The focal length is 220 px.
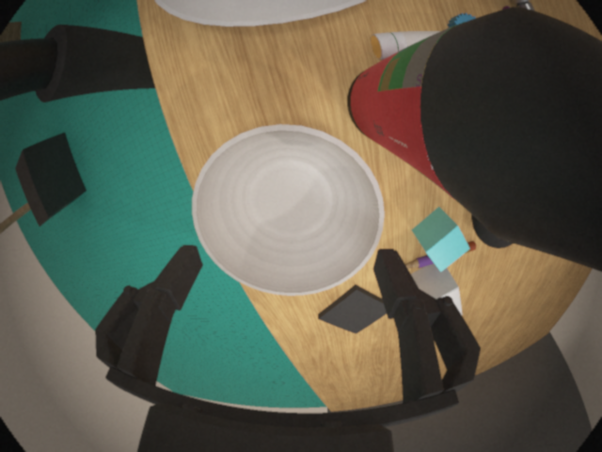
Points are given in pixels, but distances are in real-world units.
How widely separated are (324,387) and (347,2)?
0.562 metres

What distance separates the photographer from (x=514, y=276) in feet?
0.694

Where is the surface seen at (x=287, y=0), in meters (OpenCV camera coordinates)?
(-0.008, -0.138, 0.085)

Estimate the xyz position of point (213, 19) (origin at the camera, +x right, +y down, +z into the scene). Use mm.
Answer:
(-48, -115, 78)

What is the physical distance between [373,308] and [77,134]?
1.831 m

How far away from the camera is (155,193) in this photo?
1.069m

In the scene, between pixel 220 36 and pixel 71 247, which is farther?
pixel 71 247

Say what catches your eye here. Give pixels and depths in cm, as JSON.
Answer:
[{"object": "battery", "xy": [395, 41], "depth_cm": 9.1}, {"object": "cube", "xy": [440, 238], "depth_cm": 14.5}, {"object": "tile", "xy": [354, 310], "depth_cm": 22.3}, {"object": "bottle", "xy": [493, 129], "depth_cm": 2.2}, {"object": "bowl", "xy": [288, 210], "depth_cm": 16.9}]

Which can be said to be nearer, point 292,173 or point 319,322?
point 292,173

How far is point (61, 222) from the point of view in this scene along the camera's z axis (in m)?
1.224

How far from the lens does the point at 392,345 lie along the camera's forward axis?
283 millimetres

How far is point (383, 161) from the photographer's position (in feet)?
0.491

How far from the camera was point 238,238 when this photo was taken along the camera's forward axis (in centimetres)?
16.7

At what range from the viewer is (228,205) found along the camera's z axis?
6.13 inches

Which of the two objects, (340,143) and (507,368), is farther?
(507,368)

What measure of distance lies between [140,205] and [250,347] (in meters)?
1.583

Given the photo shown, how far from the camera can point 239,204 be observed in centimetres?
16.2

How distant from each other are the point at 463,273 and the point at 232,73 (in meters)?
0.296
